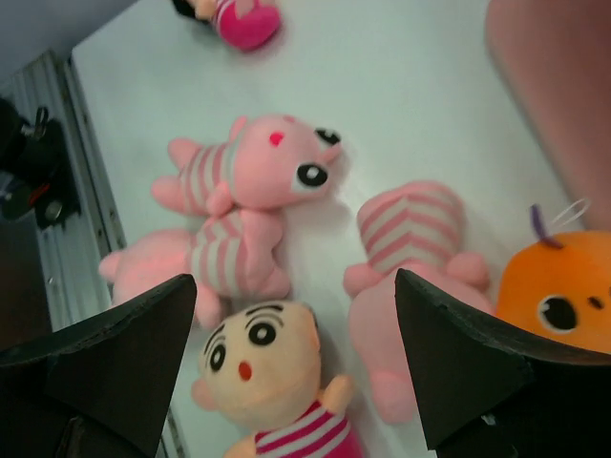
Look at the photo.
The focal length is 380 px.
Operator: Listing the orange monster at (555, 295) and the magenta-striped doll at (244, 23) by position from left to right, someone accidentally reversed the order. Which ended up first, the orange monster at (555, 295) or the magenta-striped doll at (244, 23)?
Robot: The orange monster
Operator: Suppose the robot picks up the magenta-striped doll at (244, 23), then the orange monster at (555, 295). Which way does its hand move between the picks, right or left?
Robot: Right
